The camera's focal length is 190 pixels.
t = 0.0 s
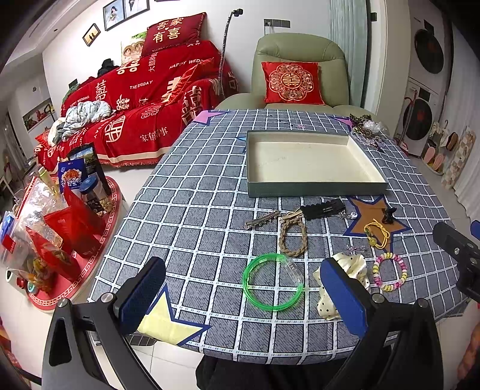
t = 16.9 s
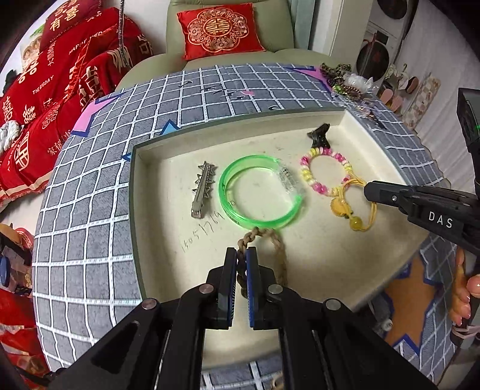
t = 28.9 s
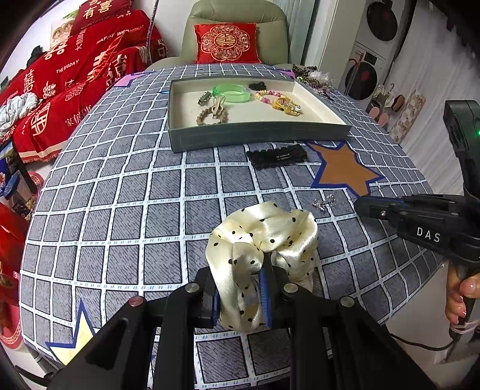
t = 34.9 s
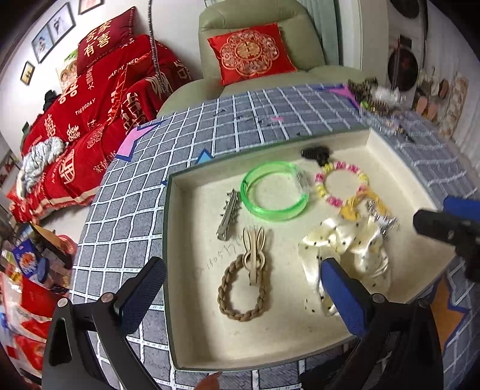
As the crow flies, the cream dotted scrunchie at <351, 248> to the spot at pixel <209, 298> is 5.0 inches.
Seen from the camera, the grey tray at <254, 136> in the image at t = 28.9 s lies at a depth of 9.1 inches.
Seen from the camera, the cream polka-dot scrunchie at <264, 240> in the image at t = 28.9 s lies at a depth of 3.9 inches.
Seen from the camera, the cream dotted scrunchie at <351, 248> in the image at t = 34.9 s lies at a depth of 4.4 inches.
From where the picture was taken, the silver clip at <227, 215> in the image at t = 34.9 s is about 7.6 inches away.
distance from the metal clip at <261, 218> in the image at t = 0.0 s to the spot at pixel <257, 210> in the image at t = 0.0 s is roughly 0.9 inches
